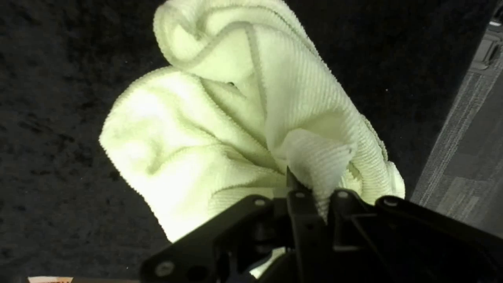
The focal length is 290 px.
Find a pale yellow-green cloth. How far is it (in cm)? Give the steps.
Pixel: (205, 136)
Edges: (143, 197), (328, 69)
Span in pixels = √((328 - 143)² + (197 - 69)²) = 225 px
Actual span ≈ 14.3 cm
Depth = focal length · actual span / span in pixels = 290 · 14.3 / 225 = 18.4 cm
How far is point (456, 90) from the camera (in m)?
0.213
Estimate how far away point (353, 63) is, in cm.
20.0
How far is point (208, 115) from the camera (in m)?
0.188
